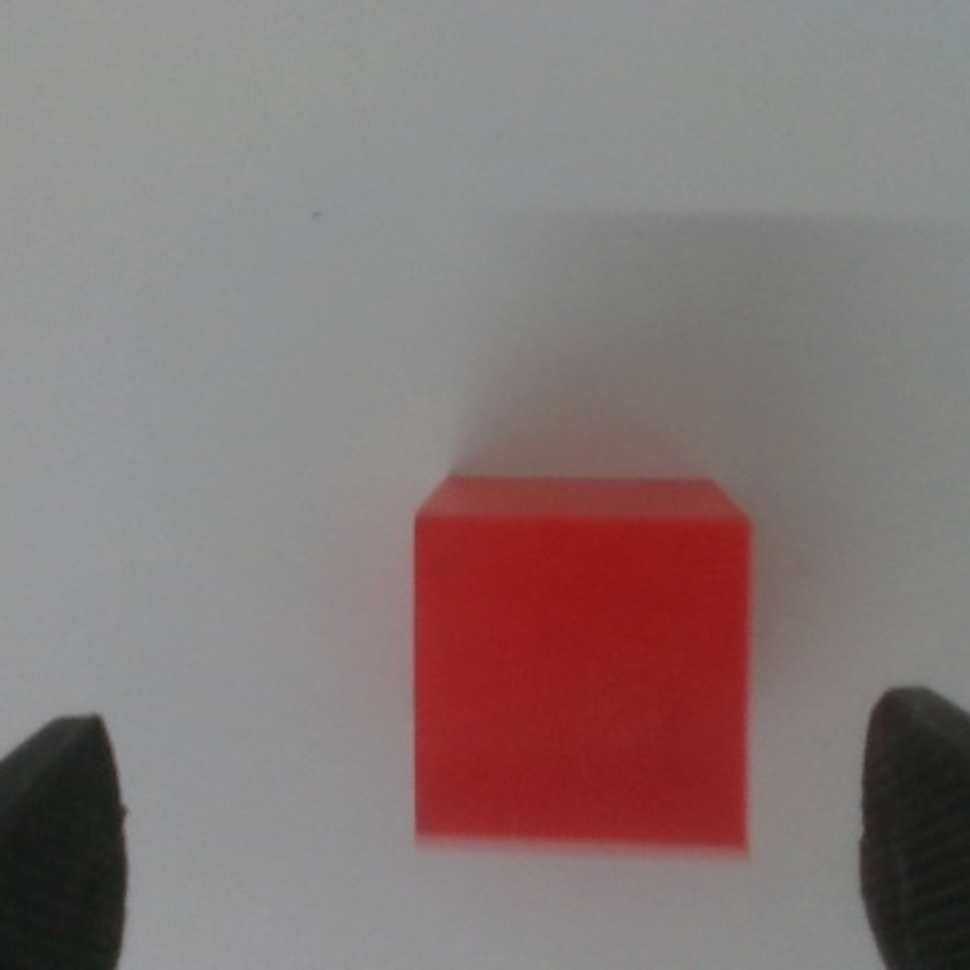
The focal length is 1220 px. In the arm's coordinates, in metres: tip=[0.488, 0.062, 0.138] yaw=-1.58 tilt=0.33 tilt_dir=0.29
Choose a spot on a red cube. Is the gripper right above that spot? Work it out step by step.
Red cube: at (583, 661)
Spot straight below the gripper: (540, 665)
Gap right in the picture ≈ 0.006 m
Gap up in the picture ≈ 0.000 m
Picture right, in the arm's axes = (cos(yaw), sin(yaw)) = (cos(-1.58), sin(-1.58)) = (-0.009, -1.000)
Picture up, in the arm's axes = (-sin(yaw), cos(yaw)) = (1.000, -0.009)
Move = gap right × picture right + gap up × picture up = 0.006 × (-0.009, -1.000) + 0.000 × (1.000, -0.009) = (0.000, -0.006) m
Goal = tip + move = (0.488, 0.062) + (0.000, -0.006) = (0.488, 0.056) m
Distance to move = √(0.000² + (-0.006)²) = 0.006 m
Lined up (within 0.02 m)? 0.006 < 0.02, so yes
